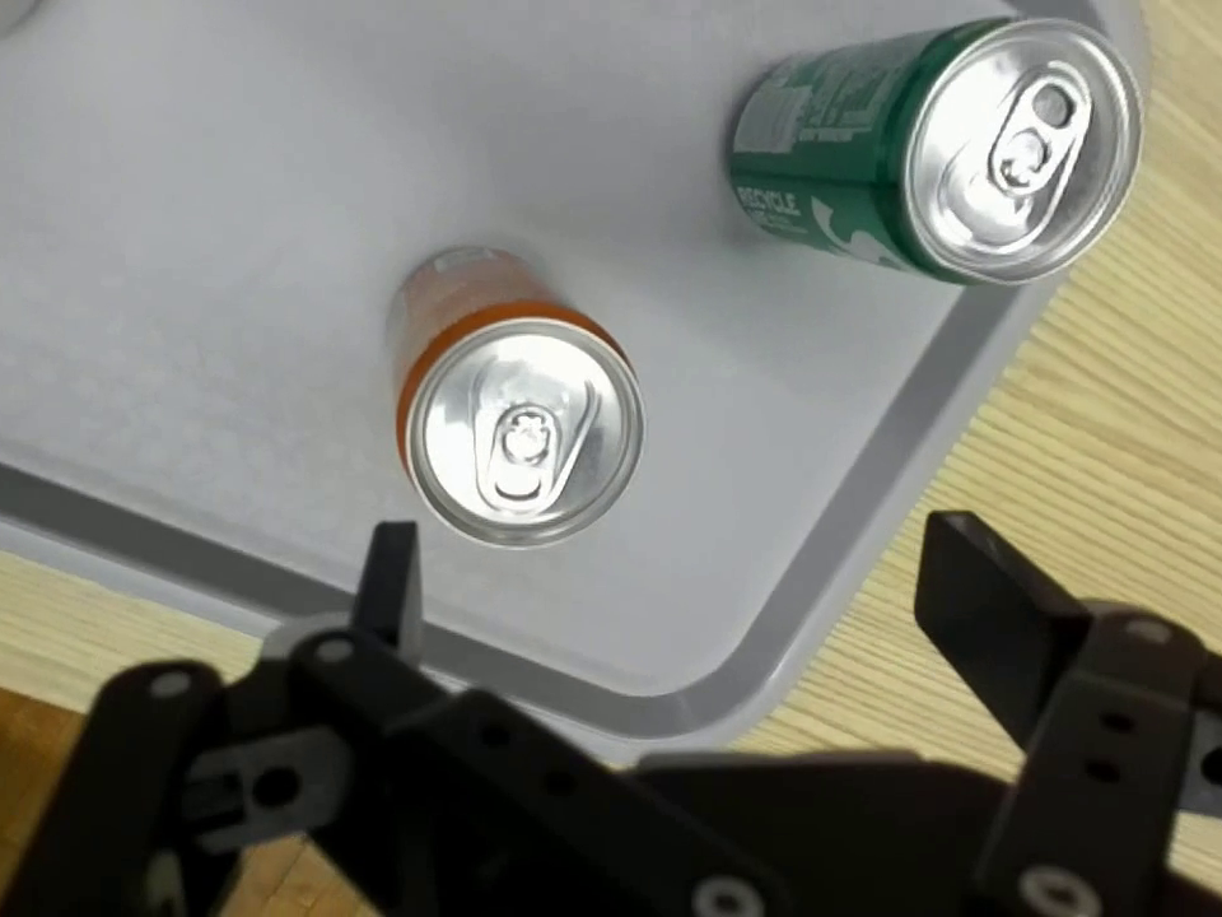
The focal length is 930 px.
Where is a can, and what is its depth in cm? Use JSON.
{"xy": [937, 148], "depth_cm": 19.7}
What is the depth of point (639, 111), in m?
0.284
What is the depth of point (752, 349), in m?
0.316
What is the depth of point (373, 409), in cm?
30.5
